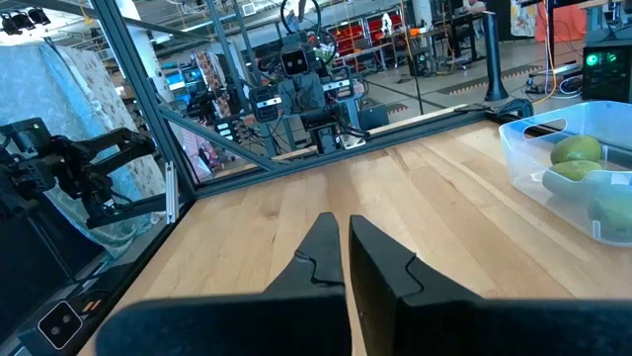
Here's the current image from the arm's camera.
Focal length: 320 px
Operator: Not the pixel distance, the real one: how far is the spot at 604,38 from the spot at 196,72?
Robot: About 4.3m apart.
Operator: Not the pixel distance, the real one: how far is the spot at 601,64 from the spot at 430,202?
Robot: About 3.3m apart.
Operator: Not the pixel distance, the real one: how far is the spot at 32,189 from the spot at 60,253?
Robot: About 2.3m apart.
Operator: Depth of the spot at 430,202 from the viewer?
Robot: 0.5m, roughly.
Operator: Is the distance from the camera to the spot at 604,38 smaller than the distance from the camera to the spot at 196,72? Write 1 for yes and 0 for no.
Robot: 1
